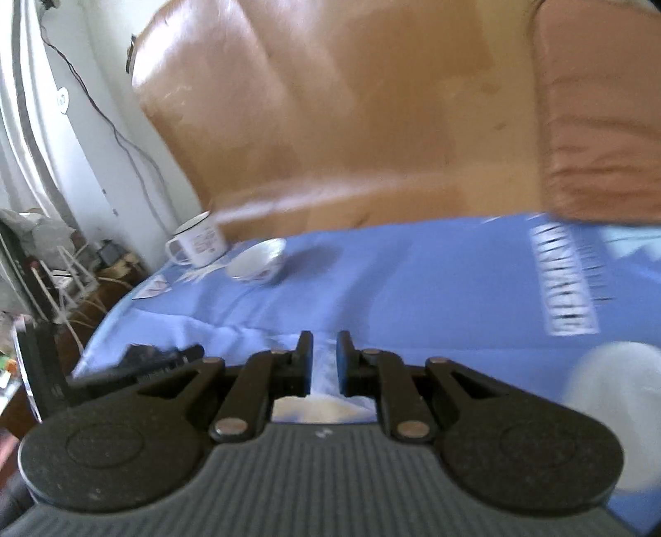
Along the viewing direction, how far away is the surface at column 97, row 343?
[A] 100.0 cm [B] 22.2 cm [C] 47.1 cm

C

How much distance separates the camera from the surface at column 101, row 347?
[A] 85.4 cm [B] 307.2 cm [C] 45.0 cm [D] 162.0 cm

C

distance from the surface at column 415, row 243 to the surface at column 101, row 347?
[A] 30.6 cm [B] 56.1 cm

B

Find the distance between the surface at column 95, row 215 and the camera.
[A] 70.9 cm [B] 146.6 cm

A

What's the camera's distance to the surface at column 269, row 224?
[A] 60.8 cm [B] 30.7 cm

A

